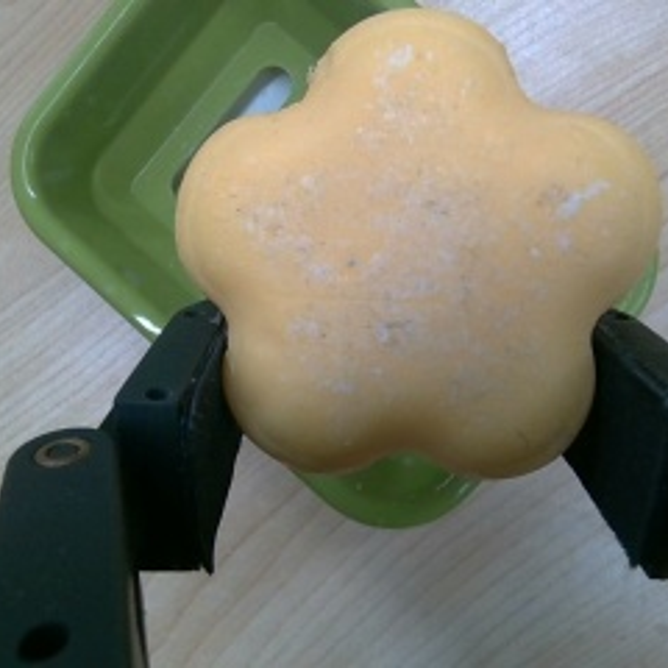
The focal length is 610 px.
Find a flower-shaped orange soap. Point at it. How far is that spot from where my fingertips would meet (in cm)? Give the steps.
Where the fingertips would meet: pixel (391, 345), depth ~ 11.2 cm
Flower-shaped orange soap: pixel (421, 215), depth ~ 7.1 cm
Ahead = object depth - fingertip depth = 7.1 - 11.2 = -4.1 cm
Right of the fingertips ~ 0.0 cm
Down from the fingertips ~ -1.6 cm
Straight-line distance = sqrt(ahead**2 + right**2 + down**2) = sqrt((-4.1)**2 + 0.0**2 + (-1.6)**2) = 4.4 cm
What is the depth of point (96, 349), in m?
0.172
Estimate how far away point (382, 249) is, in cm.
7.2
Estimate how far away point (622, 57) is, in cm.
15.2
